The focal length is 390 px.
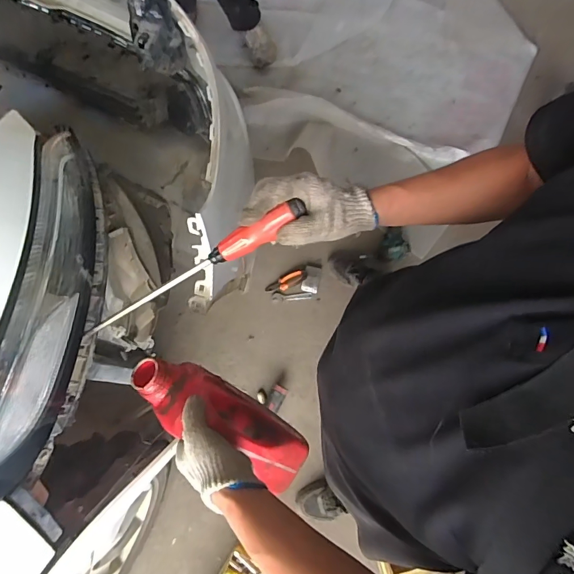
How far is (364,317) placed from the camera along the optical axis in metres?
0.42

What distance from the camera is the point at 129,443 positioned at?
0.85 metres

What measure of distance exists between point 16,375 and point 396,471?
44.3 cm

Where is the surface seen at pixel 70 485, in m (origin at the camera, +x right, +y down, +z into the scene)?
(-0.366, 0.335, 0.663)

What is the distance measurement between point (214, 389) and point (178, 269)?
2.632ft

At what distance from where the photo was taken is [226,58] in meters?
1.66

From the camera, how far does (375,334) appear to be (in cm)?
36.9

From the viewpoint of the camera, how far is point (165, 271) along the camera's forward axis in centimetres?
79.2

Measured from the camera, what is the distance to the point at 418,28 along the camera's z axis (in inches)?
69.61

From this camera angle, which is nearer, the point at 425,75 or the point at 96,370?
the point at 96,370

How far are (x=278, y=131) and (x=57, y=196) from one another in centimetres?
113.8

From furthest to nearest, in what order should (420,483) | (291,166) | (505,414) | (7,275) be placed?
(291,166) → (7,275) → (420,483) → (505,414)

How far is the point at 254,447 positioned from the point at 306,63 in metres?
1.59

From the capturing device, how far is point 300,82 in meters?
1.58

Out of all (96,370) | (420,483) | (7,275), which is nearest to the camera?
(420,483)

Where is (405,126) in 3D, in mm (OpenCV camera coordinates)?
(483, -656, 1604)

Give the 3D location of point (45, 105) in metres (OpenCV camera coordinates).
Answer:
(-0.812, -0.610, 1.323)

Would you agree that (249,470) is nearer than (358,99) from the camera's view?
Yes

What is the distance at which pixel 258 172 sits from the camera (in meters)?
1.53

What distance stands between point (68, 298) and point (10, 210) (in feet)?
0.43

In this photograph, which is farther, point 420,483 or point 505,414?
point 420,483

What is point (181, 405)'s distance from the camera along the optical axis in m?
0.52

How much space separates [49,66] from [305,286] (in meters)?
1.07
